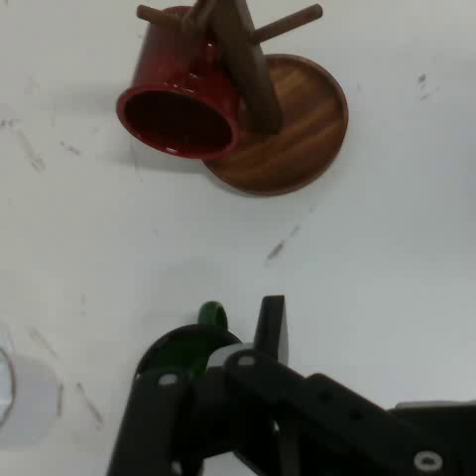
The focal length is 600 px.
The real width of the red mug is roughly 8 cm.
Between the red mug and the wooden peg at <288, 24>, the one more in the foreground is the wooden peg.
